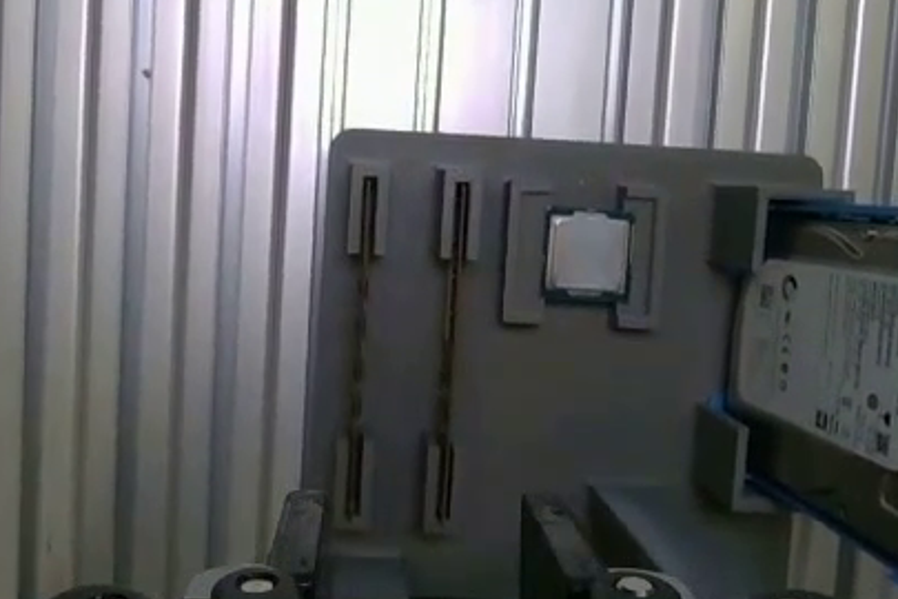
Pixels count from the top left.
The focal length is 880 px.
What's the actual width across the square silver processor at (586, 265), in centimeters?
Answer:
3
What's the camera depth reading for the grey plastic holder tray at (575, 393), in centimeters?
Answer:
36
